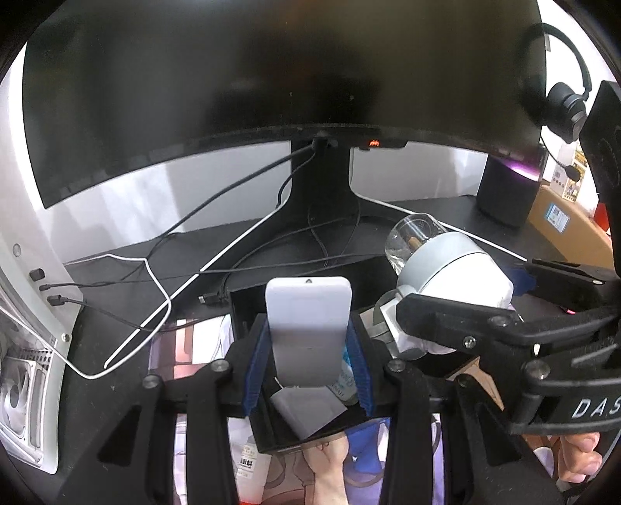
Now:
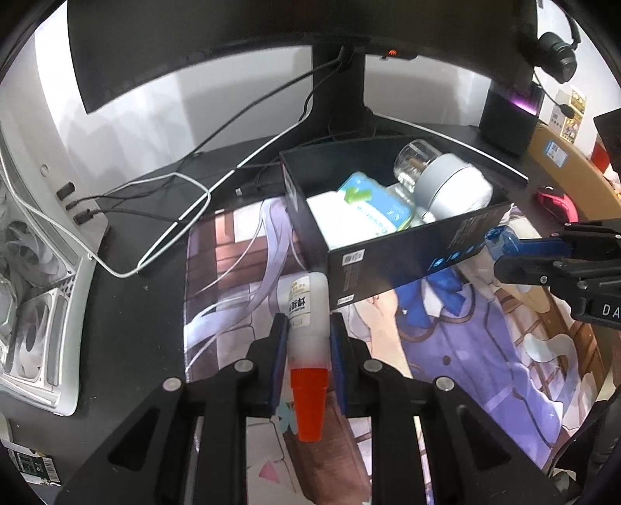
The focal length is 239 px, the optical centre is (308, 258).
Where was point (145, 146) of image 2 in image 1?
[129, 210]
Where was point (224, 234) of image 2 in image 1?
[183, 352]
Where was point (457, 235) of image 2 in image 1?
hidden
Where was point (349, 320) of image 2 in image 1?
[295, 465]
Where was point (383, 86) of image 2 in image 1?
[375, 157]
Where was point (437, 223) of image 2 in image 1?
hidden
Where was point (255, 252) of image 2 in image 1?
hidden
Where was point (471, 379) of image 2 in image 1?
out of view
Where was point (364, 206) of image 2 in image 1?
hidden
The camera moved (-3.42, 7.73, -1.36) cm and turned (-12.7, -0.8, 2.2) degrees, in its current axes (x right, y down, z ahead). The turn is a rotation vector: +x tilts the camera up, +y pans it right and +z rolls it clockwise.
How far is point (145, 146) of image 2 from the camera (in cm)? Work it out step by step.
Same point in image 1: (129, 210)
Lens distortion: too large to triangulate
Estimated depth ~ 43.4 cm
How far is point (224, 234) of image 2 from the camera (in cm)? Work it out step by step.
Same point in image 1: (183, 352)
Lens distortion: too large to triangulate
Estimated depth ~ 23.7 cm
